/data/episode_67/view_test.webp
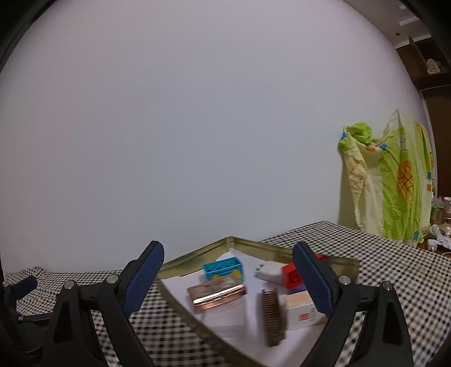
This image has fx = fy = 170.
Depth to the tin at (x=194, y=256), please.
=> In camera coordinates, the tin at (x=194, y=256) has a depth of 328 mm.
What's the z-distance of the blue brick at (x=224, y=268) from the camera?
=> In camera coordinates, the blue brick at (x=224, y=268) has a depth of 258 mm.
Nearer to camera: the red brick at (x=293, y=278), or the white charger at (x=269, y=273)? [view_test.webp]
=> Checking the red brick at (x=293, y=278) against the white charger at (x=269, y=273), the one with less depth is the red brick.
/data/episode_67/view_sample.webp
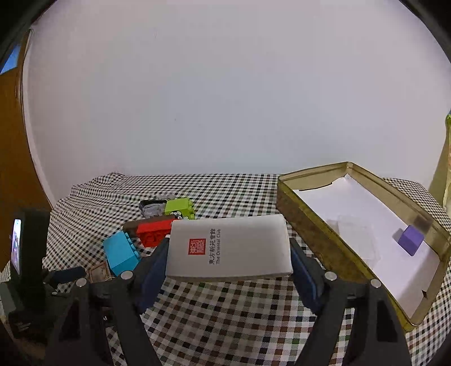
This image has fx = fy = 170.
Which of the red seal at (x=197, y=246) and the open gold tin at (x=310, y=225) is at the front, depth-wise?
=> In the comparison between the red seal at (x=197, y=246) and the open gold tin at (x=310, y=225), the closer to the camera is the red seal.
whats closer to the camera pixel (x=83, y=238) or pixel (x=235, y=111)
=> From the camera's viewpoint, the closer of pixel (x=83, y=238) and pixel (x=235, y=111) is pixel (x=83, y=238).
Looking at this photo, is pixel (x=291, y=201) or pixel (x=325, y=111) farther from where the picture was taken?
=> Out of pixel (x=291, y=201) and pixel (x=325, y=111), the one further from the camera is pixel (x=325, y=111).
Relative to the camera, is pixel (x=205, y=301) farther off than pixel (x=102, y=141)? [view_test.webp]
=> no
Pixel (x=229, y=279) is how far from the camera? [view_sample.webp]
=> The picture puts pixel (x=229, y=279) at a depth of 91 mm.
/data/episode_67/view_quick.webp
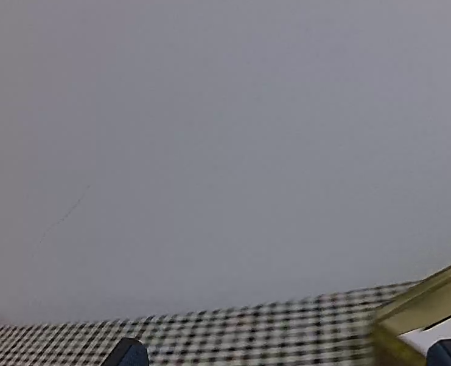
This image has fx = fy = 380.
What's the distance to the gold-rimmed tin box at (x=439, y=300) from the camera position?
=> The z-distance from the camera to the gold-rimmed tin box at (x=439, y=300) is 220 mm.
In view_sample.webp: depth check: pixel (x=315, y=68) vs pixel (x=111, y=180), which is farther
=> As for pixel (x=315, y=68) and pixel (x=111, y=180), the farther away is pixel (x=111, y=180).
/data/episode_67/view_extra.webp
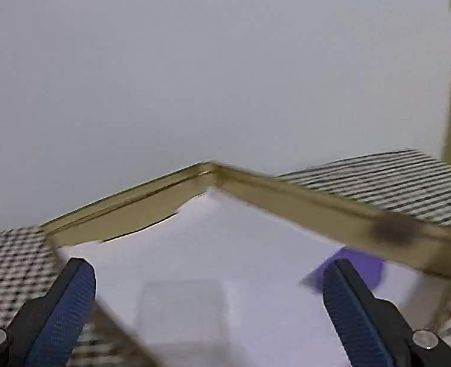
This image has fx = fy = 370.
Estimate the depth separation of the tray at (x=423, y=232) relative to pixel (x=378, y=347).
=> How much farther the tray at (x=423, y=232) is than pixel (x=378, y=347) from the camera: 161 mm.
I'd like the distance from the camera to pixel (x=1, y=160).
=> The picture puts pixel (x=1, y=160) at a depth of 378 mm.
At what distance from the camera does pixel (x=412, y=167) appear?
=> Pixel (x=412, y=167) has a depth from the camera of 447 mm.
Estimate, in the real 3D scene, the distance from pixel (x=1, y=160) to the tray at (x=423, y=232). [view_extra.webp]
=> distance from pixel (x=1, y=160) to the tray at (x=423, y=232) is roughly 438 mm
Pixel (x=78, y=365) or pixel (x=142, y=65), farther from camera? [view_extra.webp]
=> Of the pair pixel (x=78, y=365) and pixel (x=142, y=65), the one farther out is pixel (x=142, y=65).
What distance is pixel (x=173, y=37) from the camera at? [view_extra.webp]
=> Pixel (x=173, y=37) lies at roughly 383 mm from the camera.
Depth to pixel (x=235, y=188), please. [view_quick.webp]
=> The picture puts pixel (x=235, y=188) at a depth of 330 mm.
